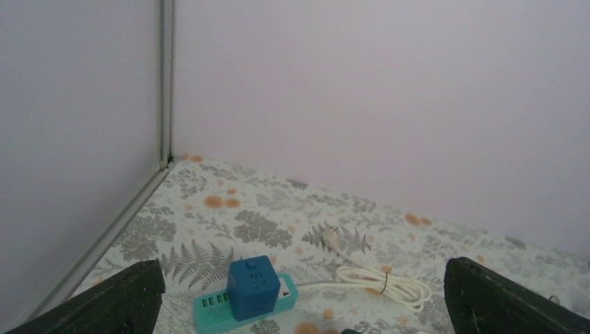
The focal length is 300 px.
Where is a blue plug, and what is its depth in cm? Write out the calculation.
Pixel: (252, 288)
Endpoints: (245, 259), (260, 314)
Apparent size = √((260 - 245)² + (314 - 259)²) = 57 px
Real size ≈ 8.1 cm
Depth = focal length · real size / apparent size = 300 · 8.1 / 57 = 42.6 cm
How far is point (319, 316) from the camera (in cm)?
49.2
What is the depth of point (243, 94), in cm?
66.5
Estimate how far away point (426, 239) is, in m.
0.72
